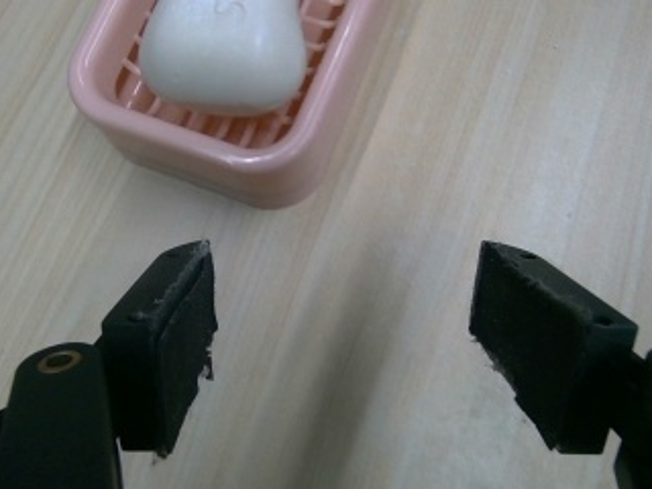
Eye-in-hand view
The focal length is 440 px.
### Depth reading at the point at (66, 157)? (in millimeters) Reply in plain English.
The estimated depth of the point at (66, 157) from the camera is 165 millimeters.

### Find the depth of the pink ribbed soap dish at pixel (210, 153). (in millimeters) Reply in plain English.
The image puts the pink ribbed soap dish at pixel (210, 153) at a depth of 131 millimeters.

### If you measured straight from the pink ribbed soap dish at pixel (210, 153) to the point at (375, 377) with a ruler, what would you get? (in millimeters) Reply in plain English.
The 3D distance between the pink ribbed soap dish at pixel (210, 153) and the point at (375, 377) comes to 90 millimeters.

